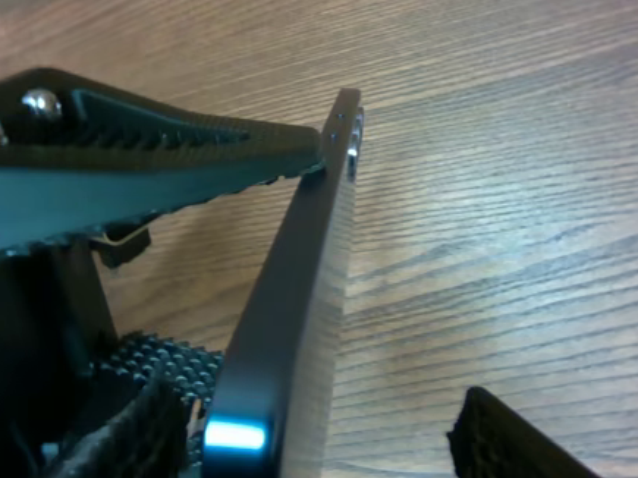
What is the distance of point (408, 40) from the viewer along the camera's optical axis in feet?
1.007

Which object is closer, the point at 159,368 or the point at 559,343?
the point at 159,368

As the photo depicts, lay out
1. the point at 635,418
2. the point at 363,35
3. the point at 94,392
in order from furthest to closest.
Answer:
the point at 363,35
the point at 635,418
the point at 94,392

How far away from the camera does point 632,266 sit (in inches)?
9.92

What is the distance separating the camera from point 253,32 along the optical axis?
0.340 metres

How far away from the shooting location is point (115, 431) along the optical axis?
7.1 centimetres

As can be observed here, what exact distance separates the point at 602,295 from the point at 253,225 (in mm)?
211

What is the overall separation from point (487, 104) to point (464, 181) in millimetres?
50

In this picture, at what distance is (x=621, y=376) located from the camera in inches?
9.67

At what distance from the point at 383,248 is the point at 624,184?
13.9cm

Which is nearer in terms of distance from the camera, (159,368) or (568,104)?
(159,368)

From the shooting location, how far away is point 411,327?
0.279m

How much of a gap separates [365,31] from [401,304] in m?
0.182

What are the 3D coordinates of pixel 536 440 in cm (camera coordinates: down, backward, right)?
(3.0, -7.0, 3.2)

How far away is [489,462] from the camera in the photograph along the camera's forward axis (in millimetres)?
79

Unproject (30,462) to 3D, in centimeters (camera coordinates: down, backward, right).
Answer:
(6.0, -12.8, -7.7)

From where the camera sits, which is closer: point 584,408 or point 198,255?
point 584,408

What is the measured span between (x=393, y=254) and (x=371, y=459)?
0.120 meters

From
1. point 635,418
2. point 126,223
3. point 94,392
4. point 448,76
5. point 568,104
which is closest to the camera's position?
point 126,223

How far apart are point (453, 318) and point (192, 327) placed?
6.62 inches

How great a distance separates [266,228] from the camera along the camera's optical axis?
0.314 metres

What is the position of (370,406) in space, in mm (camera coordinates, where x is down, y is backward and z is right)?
(98, -279, 30)

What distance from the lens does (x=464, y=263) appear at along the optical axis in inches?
10.88
